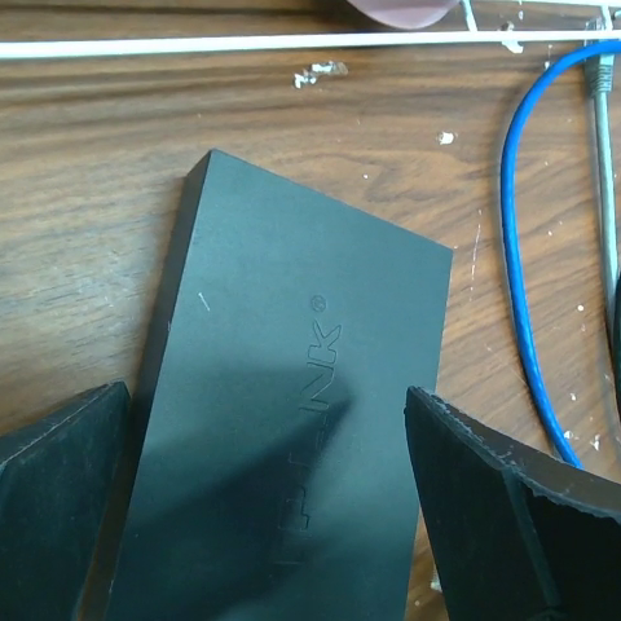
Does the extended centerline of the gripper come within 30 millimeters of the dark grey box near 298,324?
Yes
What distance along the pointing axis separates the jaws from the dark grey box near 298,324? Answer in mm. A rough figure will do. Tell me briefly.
Close to 21 millimeters.
